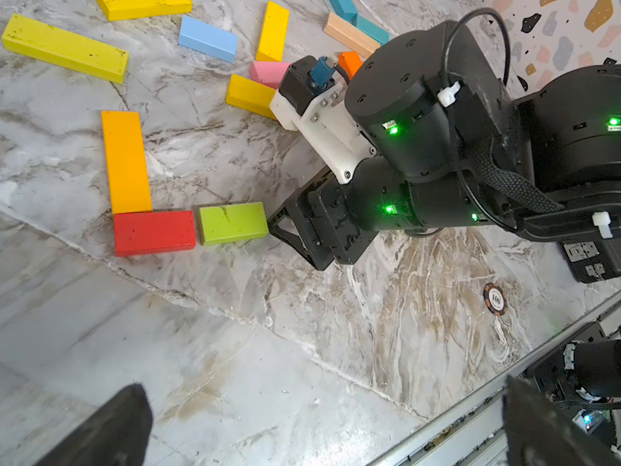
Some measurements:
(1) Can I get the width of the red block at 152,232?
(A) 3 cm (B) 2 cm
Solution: A
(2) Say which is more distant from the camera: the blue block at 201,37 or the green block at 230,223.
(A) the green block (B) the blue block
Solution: B
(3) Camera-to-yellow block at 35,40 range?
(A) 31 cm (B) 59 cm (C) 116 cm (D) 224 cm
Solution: A
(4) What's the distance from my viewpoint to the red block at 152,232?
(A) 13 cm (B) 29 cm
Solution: B
